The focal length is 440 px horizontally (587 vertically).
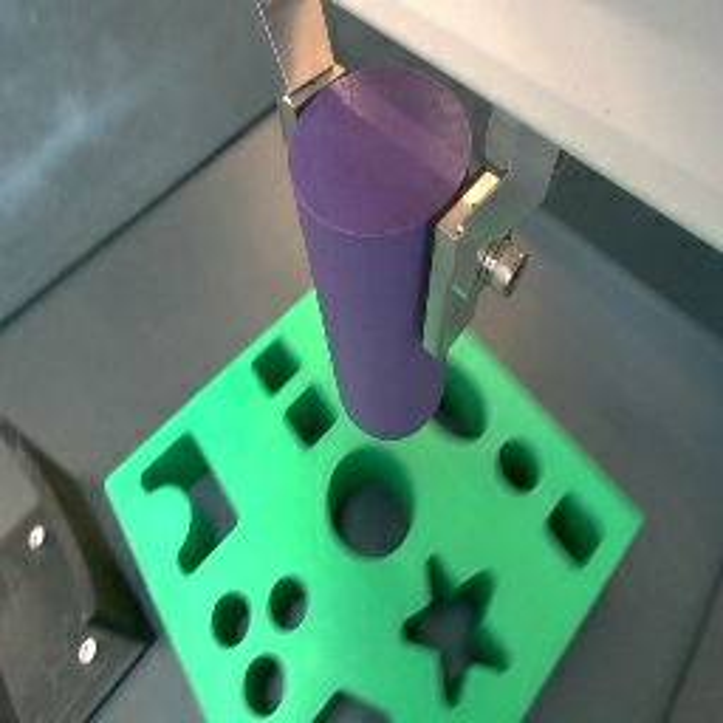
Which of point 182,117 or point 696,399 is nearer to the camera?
point 696,399

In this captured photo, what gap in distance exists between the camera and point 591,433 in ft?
1.065

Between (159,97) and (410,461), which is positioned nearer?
(410,461)

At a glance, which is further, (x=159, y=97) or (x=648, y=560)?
(x=159, y=97)

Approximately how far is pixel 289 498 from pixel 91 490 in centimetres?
16.5

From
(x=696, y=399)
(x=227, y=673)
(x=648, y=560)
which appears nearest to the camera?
(x=227, y=673)

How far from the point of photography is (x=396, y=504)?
0.307 metres

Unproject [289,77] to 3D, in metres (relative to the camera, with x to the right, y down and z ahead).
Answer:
(-0.019, -0.063, 0.130)

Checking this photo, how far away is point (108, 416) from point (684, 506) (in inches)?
16.75

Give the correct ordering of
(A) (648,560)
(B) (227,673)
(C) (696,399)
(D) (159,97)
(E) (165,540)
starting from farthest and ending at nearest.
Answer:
1. (D) (159,97)
2. (C) (696,399)
3. (A) (648,560)
4. (E) (165,540)
5. (B) (227,673)

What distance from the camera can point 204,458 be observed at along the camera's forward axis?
31.1cm

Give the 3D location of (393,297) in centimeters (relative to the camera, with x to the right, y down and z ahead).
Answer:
(1.1, -1.3, 12.2)

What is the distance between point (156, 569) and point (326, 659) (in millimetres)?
103

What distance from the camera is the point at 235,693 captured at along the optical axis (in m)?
0.221

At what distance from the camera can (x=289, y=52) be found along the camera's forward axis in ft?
0.421

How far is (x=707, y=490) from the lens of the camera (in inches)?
11.98

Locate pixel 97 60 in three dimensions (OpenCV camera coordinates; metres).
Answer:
(-0.233, -0.205, 0.396)

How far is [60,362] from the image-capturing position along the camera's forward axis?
0.368 meters

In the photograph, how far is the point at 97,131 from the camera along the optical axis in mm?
407

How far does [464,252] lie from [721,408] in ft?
1.113

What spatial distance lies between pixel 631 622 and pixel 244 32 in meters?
0.519

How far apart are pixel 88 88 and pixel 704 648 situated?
1.848 ft

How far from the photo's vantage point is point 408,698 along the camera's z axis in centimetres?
21.8
